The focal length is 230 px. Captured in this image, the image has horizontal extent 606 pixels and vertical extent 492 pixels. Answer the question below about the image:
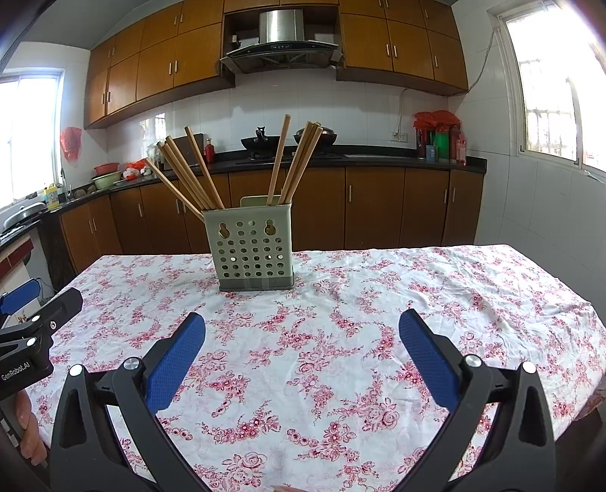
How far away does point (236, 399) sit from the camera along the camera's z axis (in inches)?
7.60

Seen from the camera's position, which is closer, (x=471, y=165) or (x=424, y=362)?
(x=424, y=362)

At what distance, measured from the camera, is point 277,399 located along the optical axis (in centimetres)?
19.7

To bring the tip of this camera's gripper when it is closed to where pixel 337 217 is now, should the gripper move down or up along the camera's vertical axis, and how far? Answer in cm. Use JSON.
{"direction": "up", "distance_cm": 22.3}

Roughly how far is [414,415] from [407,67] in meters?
2.006

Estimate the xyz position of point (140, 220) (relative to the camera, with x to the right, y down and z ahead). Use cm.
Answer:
(-129.1, -20.0, 153.2)

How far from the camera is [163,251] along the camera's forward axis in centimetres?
163.3

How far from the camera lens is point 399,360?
23.1cm

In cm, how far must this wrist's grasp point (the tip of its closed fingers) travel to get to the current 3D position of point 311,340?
16.7

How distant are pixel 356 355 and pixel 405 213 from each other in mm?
1474

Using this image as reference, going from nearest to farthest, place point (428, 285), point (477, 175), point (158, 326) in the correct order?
1. point (158, 326)
2. point (428, 285)
3. point (477, 175)

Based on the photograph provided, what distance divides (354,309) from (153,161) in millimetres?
2235

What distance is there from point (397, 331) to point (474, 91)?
6.975 ft

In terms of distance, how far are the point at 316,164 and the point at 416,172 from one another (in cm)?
69.3

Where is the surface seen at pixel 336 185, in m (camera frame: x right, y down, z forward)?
(0.217, -0.388, 1.454)

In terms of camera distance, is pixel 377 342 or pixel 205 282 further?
pixel 205 282

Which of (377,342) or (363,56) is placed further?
(363,56)

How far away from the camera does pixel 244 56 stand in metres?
1.212

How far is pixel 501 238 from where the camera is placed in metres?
1.268

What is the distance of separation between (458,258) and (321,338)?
1.274 feet

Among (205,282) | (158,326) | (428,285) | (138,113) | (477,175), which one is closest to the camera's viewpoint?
(158,326)

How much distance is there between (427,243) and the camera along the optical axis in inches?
63.33

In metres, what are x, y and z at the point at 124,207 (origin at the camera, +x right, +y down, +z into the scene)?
(-1.460, -0.313, 1.486)

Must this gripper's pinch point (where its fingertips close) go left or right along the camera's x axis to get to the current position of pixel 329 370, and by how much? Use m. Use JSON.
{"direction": "right", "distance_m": 0.029}

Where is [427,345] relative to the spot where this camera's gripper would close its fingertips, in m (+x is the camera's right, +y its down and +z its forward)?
(0.050, 0.005, -0.049)

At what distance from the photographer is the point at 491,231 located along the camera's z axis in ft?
4.504

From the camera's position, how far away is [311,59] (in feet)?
4.637
